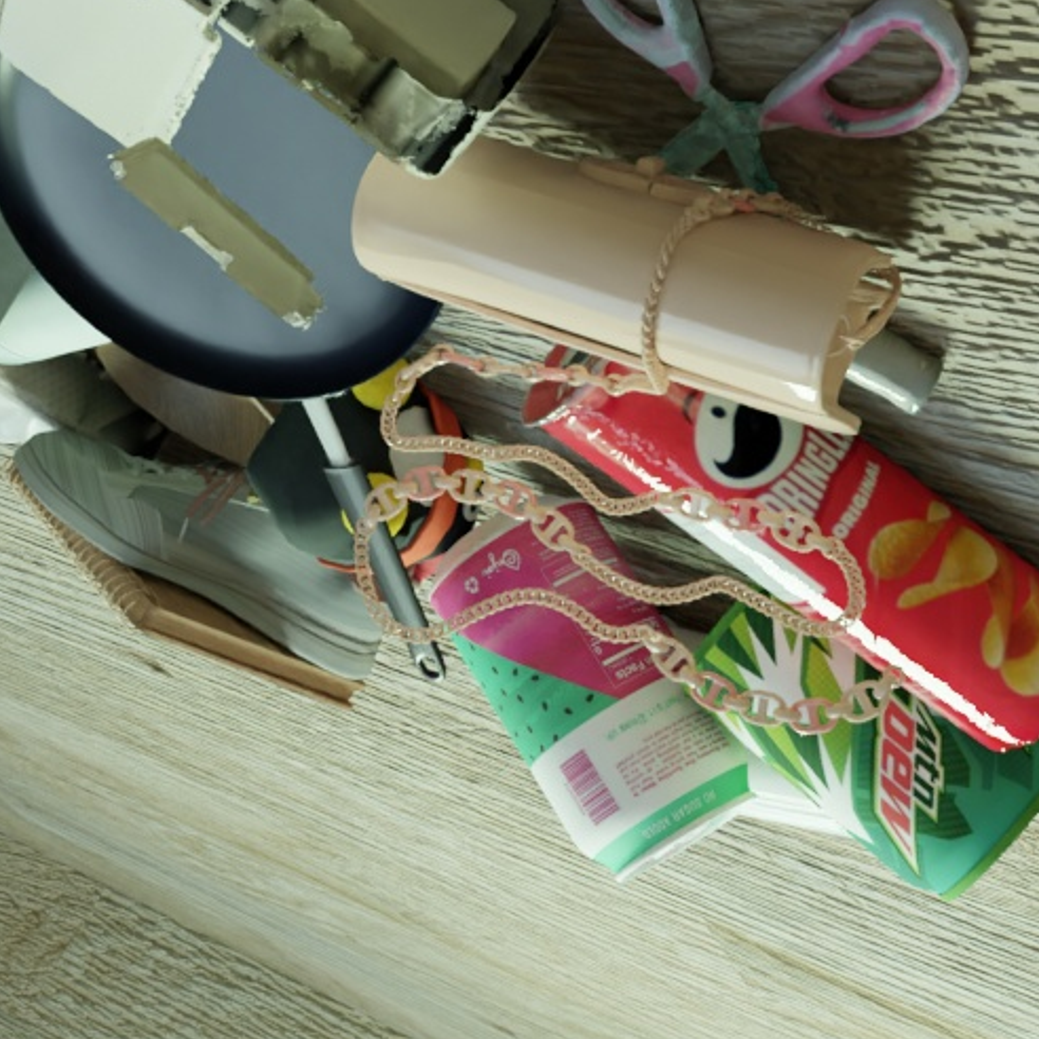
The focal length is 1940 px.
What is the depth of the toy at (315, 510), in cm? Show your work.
Opposite edges: (244, 464), (453, 464)
Physical size ≈ 9.8 cm
Size in the image = 453 - 244 = 209 px
Distance = focal length · physical size / size in the image = 1940 · 9.8 / 209 = 91.0 cm
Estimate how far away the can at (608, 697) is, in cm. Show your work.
Opposite edges: (489, 518), (686, 846)
Physical size ≈ 17.5 cm
Size in the image = √((686 - 489)² + (846 - 518)²) = 383 px
Distance = focal length · physical size / size in the image = 1940 · 17.5 / 383 = 88.6 cm
